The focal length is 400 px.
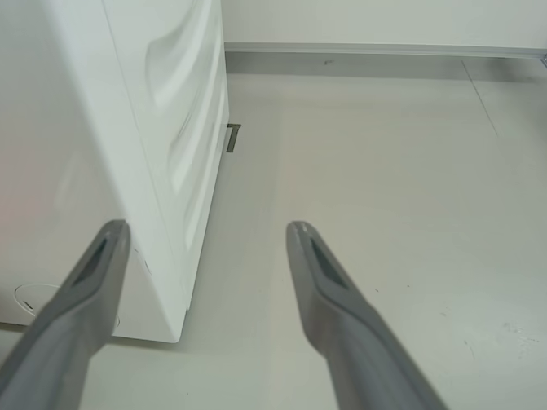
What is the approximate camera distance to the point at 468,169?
65.1 centimetres

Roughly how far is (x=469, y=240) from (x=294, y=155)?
263 millimetres

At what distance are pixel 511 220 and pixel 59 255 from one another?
0.554m

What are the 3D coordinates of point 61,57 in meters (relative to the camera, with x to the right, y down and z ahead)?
(-0.095, -0.067, 0.166)

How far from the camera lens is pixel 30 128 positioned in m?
0.195

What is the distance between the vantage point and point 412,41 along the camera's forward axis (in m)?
0.756

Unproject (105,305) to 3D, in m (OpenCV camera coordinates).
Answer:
(-0.035, 0.021, 0.079)

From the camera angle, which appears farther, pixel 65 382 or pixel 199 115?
pixel 199 115

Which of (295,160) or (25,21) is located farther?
(295,160)

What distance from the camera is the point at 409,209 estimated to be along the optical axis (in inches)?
23.27

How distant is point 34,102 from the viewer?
7.21 inches

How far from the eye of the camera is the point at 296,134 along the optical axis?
69.7 centimetres

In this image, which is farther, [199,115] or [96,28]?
[199,115]

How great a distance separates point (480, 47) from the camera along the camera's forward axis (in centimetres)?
75.8

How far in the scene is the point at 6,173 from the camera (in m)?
0.221

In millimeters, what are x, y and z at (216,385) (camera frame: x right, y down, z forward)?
(-58, 184, 411)

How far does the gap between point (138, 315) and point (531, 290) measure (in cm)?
43.7

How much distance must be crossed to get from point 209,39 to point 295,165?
0.823 feet

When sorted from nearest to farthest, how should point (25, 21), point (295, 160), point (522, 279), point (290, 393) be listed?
1. point (25, 21)
2. point (290, 393)
3. point (522, 279)
4. point (295, 160)

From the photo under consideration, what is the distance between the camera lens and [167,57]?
305mm

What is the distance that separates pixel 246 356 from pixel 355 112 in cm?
48.1

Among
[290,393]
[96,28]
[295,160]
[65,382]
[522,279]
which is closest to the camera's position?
[65,382]

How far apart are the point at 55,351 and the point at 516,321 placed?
0.523m
